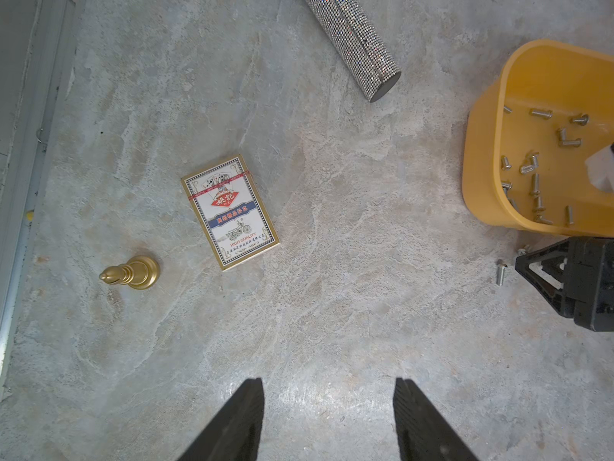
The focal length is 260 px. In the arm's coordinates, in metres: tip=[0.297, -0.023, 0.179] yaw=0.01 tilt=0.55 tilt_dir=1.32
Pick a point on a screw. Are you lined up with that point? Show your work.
Screw: at (538, 112)
Spot straight below the gripper: (308, 302)
Gap right in the picture ≈ 0.260 m
Gap up in the picture ≈ 0.194 m
Picture right, in the arm's axes = (cos(yaw), sin(yaw)) = (cos(0.01), sin(0.01)) = (1.000, 0.010)
Picture up, in the arm's axes = (-sin(yaw), cos(yaw)) = (-0.010, 1.000)
Move = gap right * picture right + gap up * picture up = 0.260 * (1.000, 0.010) + 0.194 * (-0.010, 1.000) = (0.258, 0.197) m
New position = tip + move = (0.297, -0.023) + (0.258, 0.197) = (0.555, 0.174) m
Length of the move = sqrt(0.258^2 + 0.197^2) = 0.325 m
Lined up (within 0.02 m)? 0.325 >= 0.02, so no
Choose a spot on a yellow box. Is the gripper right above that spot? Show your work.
Yellow box: at (564, 79)
Spot straight below the gripper: (308, 302)
Gap right in the picture ≈ 0.263 m
Gap up in the picture ≈ 0.213 m
Picture right, in the arm's axes = (cos(yaw), sin(yaw)) = (cos(0.01), sin(0.01)) = (1.000, 0.010)
Picture up, in the arm's axes = (-sin(yaw), cos(yaw)) = (-0.010, 1.000)
Move = gap right * picture right + gap up * picture up = 0.263 * (1.000, 0.010) + 0.213 * (-0.010, 1.000) = (0.261, 0.216) m
New position = tip + move = (0.297, -0.023) + (0.261, 0.216) = (0.558, 0.193) m
Length of the move = sqrt(0.261^2 + 0.216^2) = 0.339 m
Lined up (within 0.02 m)? 0.339 >= 0.02, so no
